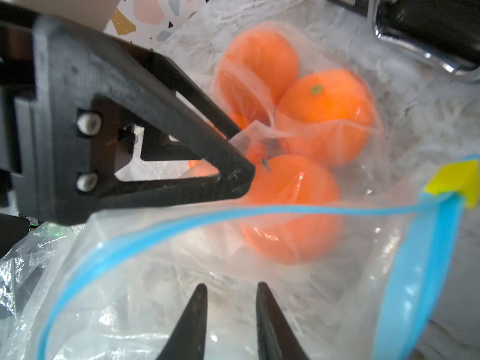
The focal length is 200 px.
Give me the fingertip distance to the orange @ (327, 100). A rough figure will do.
=> around 6 inches
